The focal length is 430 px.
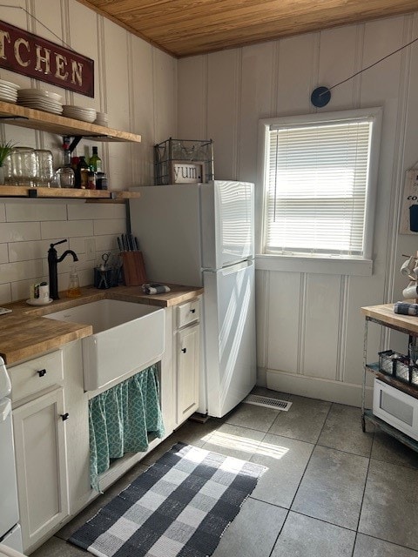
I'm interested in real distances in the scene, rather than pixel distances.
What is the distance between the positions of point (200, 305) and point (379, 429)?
1442 mm

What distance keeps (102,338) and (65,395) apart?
0.29m

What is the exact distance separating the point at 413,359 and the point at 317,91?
1889mm

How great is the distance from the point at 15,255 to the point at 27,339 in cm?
77

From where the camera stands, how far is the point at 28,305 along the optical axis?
2.24m

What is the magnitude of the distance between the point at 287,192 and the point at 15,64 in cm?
193

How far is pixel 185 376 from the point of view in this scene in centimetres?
272

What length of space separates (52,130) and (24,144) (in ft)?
0.58

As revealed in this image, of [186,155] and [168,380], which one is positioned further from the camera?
[186,155]

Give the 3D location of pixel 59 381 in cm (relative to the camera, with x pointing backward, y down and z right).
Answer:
(-180, 44, -63)

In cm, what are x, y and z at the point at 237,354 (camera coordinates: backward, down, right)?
(-306, 55, 20)

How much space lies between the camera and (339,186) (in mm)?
3023

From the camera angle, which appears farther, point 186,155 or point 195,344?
point 186,155

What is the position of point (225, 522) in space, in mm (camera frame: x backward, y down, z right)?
(-2012, 1150, 76)

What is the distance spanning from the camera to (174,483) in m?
2.29

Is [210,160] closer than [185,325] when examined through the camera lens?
No

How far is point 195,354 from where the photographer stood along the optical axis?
2.82 m

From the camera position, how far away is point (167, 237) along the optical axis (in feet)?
9.45

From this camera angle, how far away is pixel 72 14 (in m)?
2.47

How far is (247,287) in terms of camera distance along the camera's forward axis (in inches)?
125

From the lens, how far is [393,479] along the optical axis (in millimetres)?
2334
